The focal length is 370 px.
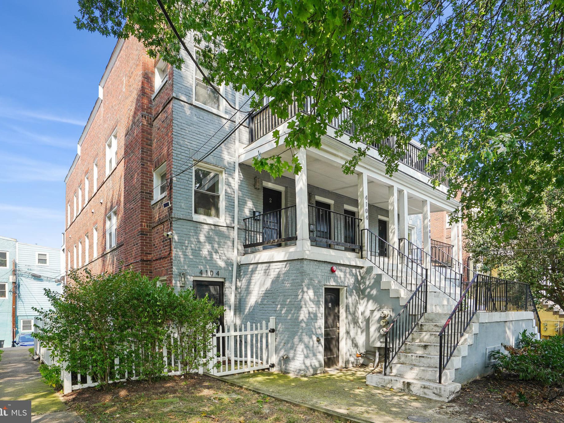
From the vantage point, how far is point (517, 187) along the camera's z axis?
5948mm

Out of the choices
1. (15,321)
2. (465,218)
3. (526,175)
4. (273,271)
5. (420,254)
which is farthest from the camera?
(15,321)

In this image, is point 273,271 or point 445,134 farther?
point 273,271

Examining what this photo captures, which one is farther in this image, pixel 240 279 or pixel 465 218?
pixel 240 279

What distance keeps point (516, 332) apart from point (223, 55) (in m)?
10.1

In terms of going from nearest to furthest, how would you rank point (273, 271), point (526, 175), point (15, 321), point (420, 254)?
point (526, 175) < point (273, 271) < point (420, 254) < point (15, 321)

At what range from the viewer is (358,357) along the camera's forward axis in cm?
1011

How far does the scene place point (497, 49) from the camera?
633 centimetres

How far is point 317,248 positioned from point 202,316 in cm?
337

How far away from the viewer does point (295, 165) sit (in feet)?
18.4

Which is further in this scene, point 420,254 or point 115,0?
point 420,254

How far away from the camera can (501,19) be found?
22.1 feet

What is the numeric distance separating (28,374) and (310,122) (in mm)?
8752

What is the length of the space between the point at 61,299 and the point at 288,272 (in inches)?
190

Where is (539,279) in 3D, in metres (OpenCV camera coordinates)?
(10.23, 2.68, 14.92)

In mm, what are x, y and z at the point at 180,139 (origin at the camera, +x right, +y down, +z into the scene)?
(-2770, -1955, 10155)

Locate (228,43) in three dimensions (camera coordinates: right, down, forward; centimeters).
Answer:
(-80, -254, 564)

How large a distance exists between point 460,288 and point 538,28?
8.38m

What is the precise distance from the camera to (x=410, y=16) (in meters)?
6.31

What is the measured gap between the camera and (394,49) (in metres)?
6.99

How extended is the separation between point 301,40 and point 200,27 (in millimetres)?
3718

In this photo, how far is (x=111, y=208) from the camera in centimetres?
1362

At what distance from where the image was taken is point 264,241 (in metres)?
10.2
